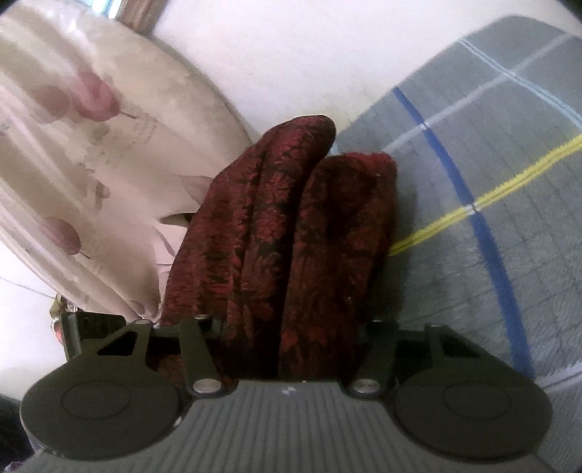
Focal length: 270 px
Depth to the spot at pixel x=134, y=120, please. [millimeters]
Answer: 373
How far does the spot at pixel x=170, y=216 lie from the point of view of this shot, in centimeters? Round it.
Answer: 47
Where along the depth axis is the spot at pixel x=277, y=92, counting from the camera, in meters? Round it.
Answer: 0.31
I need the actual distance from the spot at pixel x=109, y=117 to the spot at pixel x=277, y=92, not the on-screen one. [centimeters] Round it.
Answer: 29
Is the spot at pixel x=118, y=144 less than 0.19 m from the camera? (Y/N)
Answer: N
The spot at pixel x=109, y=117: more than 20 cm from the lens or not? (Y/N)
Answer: Y
